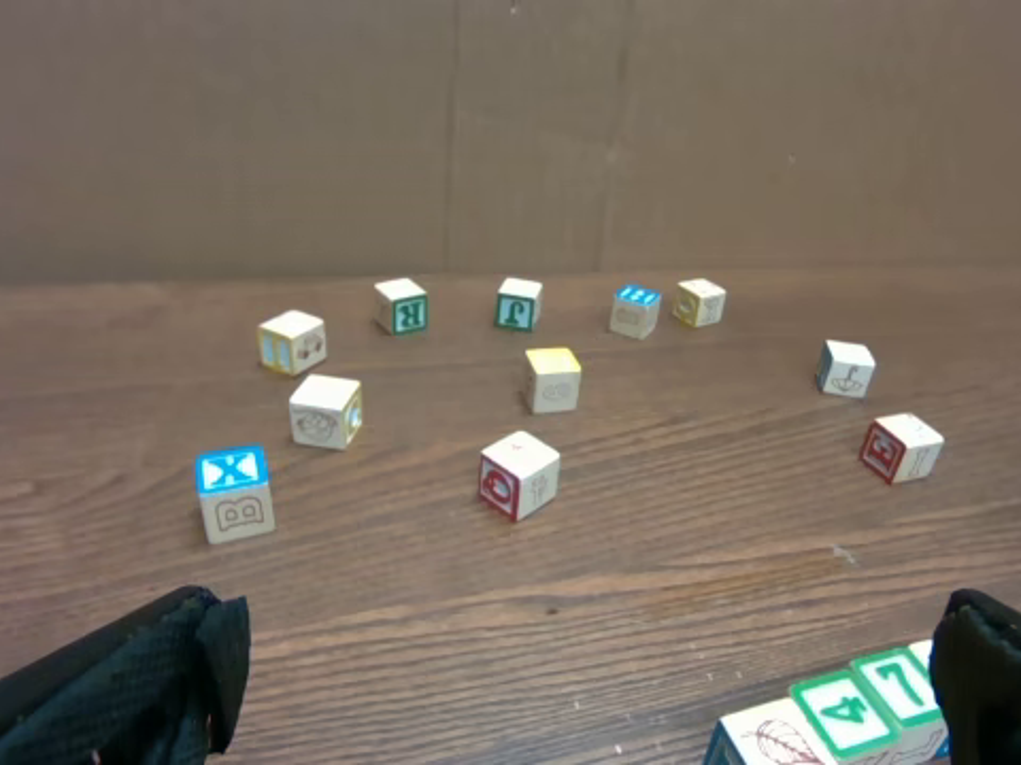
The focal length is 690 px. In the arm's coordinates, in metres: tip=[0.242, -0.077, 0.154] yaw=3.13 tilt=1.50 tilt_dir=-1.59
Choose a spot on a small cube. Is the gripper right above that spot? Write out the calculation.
Small cube: pixel (522, 464)
Where the gripper would land: below the picture
Gap right in the picture: about -0.005 m
Gap up in the picture: about 0.218 m
Picture right, in the arm's axes = (cos(yaw), sin(yaw)) = (cos(3.13), sin(3.13)) = (-1.000, 0.012)
Picture up, in the arm's axes = (-sin(yaw), cos(yaw)) = (-0.012, -1.000)
Move = gap right * picture right + gap up * picture up = -0.005 * (-1.000, 0.012) + 0.218 * (-0.012, -1.000) = (0.002, -0.218) m
Goal = tip + move = (0.242, -0.077) + (0.002, -0.218) = (0.244, -0.295) m
Length of the move = sqrt(0.002^2 + (-0.218)^2) = 0.218 m
Lined up (within 0.02 m)? 0.218 >= 0.02, so no
